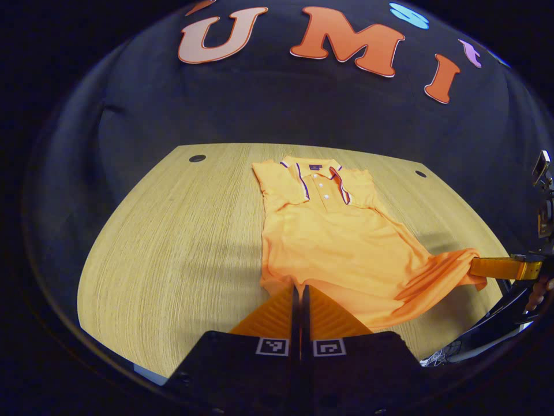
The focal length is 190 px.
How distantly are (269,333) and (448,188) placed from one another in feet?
2.716

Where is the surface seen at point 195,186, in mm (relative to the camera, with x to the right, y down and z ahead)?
(-198, -59, 416)

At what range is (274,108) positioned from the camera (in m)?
0.549

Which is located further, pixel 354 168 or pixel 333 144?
pixel 333 144

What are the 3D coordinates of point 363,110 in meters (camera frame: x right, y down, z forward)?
(0.302, -0.409, 0.531)

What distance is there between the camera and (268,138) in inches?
25.11

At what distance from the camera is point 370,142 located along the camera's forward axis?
63.0cm

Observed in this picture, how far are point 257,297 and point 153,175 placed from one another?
48.5 centimetres

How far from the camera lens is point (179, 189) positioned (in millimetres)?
404

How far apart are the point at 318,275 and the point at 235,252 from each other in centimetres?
13.0

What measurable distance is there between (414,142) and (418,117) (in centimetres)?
12.3

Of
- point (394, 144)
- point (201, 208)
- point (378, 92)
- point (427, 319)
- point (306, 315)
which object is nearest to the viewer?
point (306, 315)

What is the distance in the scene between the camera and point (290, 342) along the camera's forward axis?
0.212 feet

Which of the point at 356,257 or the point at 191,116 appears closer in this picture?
the point at 356,257

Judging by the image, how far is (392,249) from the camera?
0.266 metres

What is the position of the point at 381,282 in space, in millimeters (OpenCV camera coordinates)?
(151, 125, 219)

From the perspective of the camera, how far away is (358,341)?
2.19 inches

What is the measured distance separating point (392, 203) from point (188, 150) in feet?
2.275

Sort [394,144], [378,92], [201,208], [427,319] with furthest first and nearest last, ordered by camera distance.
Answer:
[394,144], [378,92], [201,208], [427,319]

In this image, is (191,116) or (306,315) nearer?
(306,315)

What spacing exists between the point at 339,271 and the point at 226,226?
204 millimetres

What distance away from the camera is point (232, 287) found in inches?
8.80

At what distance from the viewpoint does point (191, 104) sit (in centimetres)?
51.0
